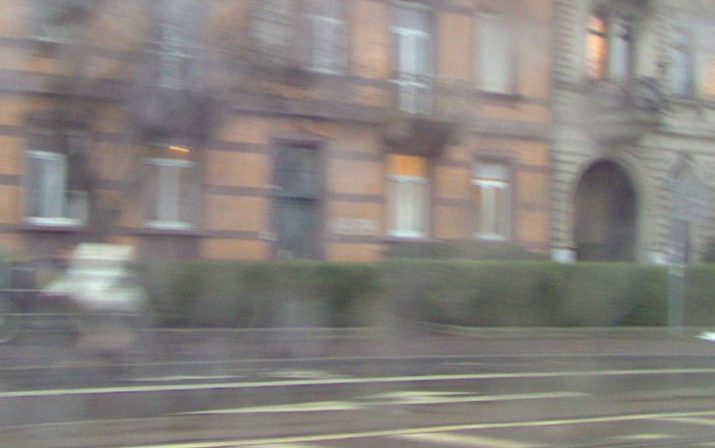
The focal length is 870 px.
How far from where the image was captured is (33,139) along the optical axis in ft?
57.3

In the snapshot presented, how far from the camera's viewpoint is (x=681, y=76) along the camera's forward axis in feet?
89.8

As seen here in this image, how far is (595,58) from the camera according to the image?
2791cm

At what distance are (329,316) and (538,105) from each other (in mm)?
11215

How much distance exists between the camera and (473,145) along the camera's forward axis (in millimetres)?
22980

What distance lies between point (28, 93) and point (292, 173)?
716 centimetres

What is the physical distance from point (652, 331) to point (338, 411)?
6.68 meters

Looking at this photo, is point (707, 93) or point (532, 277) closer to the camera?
point (532, 277)

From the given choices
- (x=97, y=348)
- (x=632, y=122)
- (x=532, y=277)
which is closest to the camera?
(x=97, y=348)

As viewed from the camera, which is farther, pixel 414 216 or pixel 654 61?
pixel 654 61

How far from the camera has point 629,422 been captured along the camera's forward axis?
8250 mm

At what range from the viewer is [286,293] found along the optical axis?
47.7 feet

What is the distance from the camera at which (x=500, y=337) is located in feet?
54.2

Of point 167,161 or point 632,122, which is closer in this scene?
point 167,161

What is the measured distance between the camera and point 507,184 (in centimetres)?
2356

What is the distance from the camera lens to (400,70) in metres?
21.9

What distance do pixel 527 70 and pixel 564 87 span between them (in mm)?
1241

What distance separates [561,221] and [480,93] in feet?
13.3

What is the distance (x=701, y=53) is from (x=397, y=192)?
11.0m

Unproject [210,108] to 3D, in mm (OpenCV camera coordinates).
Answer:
(-2881, -2171, 16728)

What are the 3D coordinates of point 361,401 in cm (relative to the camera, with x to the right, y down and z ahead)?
(3, 293, 1491)

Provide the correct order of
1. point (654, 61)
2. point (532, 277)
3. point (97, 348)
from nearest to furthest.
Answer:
1. point (97, 348)
2. point (532, 277)
3. point (654, 61)

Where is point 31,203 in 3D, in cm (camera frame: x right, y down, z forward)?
(-680, -43, 1734)
